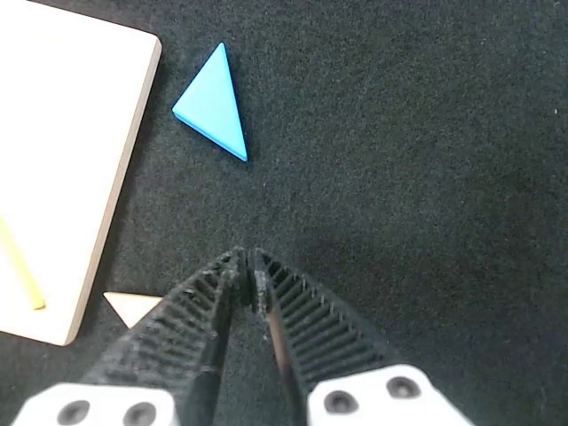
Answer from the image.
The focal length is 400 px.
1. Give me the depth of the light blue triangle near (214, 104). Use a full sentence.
The camera sees the light blue triangle near (214, 104) at a depth of 15.5 centimeters.
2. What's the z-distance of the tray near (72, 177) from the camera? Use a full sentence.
The image puts the tray near (72, 177) at a depth of 15.1 centimeters.
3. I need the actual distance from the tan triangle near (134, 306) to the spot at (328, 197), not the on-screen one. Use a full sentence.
Going straight from the tan triangle near (134, 306) to the spot at (328, 197) covers 8.4 centimeters.
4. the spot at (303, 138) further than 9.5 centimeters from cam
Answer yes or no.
Yes
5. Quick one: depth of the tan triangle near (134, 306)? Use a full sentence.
The range from the camera to the tan triangle near (134, 306) is 14.7 centimeters.
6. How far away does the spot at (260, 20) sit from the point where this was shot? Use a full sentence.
The distance between the camera and the spot at (260, 20) comes out to 16.9 centimeters.
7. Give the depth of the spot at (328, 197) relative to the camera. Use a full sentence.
From the viewpoint of this photo, the spot at (328, 197) is 16.1 centimeters away.
